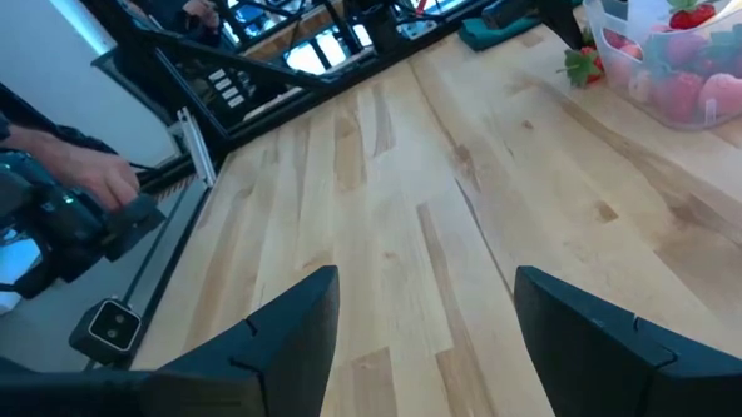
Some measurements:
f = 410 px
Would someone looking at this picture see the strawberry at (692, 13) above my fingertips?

Yes.

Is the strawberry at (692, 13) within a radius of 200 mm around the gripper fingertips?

No.

